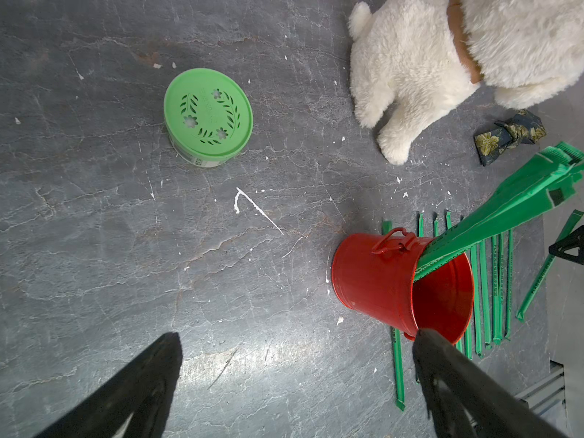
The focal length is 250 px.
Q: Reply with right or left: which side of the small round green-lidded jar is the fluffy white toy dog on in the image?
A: right
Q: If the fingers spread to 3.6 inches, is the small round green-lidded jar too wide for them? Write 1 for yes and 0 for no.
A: 0
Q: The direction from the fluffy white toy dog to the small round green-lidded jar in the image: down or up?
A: down
